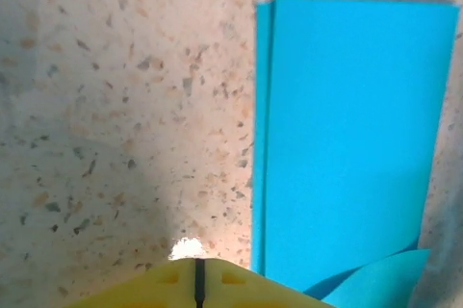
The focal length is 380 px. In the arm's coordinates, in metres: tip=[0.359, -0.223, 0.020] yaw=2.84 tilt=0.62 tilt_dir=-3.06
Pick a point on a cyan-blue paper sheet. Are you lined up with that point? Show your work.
Cyan-blue paper sheet: pixel (352, 72)
Going straight down, the gripper lands at: (182, 260)
Offset right in the image ≈ 0.063 m
Offset up in the image ≈ 0.047 m
Image right, in the arm's axes = (cos(yaw), sin(yaw)) = (cos(2.84), sin(2.84)) = (-0.955, 0.297)
Image up, in the arm's axes = (-sin(yaw), cos(yaw)) = (-0.297, -0.955)
Move = offset right × image right + offset up × image up = 0.063 × (-0.955, 0.297) + 0.047 × (-0.297, -0.955) = (-0.074, -0.026) m
Target = tip + move = (0.359, -0.223) + (-0.074, -0.026) = (0.285, -0.249) m
Length of the move = √((-0.074)² + (-0.026)²) = 0.078 m
Lined up (within 0.02 m)? 0.078 ≥ 0.02, so no
